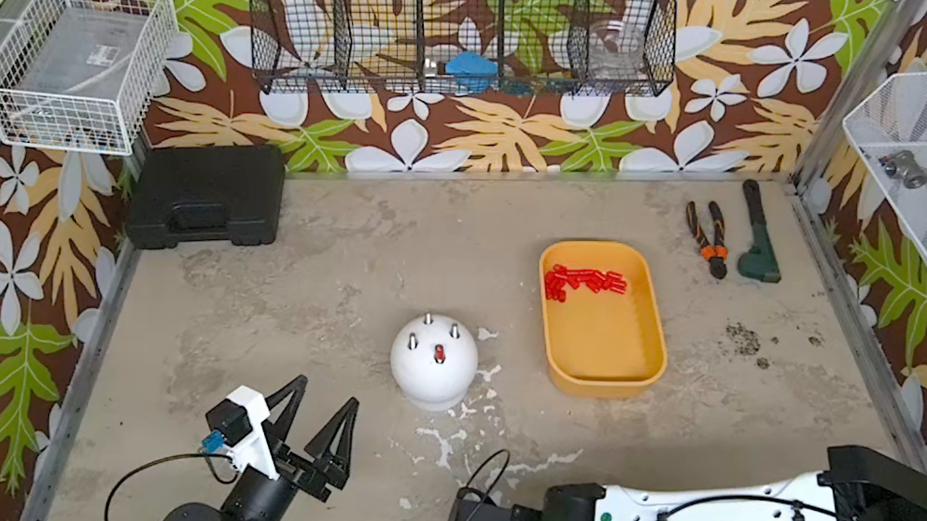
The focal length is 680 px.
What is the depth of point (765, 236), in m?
1.14
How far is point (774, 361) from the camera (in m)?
1.00
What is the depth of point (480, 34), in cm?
102.2
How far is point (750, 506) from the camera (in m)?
0.48
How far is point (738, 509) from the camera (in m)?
0.49
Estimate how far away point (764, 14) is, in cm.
101.3
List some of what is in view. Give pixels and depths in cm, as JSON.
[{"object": "green pipe wrench", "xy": [760, 261], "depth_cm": 109.9}, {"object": "orange handled pliers", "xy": [716, 254], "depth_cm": 110.9}, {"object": "black plastic tool case", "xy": [233, 194], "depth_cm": 120.4}, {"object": "white wire basket", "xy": [79, 61], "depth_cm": 87.0}, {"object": "black wire basket", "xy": [396, 19], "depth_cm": 99.6}]
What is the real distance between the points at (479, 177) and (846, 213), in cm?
62.7
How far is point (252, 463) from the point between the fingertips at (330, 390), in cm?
11.1
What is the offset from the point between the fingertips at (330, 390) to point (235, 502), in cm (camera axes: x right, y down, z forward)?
-7.8, 9.2, -7.4
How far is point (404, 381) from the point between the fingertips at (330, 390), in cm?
18.7
